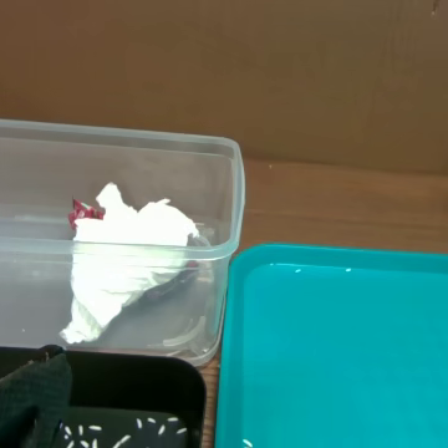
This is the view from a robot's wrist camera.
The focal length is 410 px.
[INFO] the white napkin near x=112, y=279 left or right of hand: left
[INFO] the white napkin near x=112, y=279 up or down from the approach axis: down
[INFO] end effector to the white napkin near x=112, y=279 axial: 17.4 cm
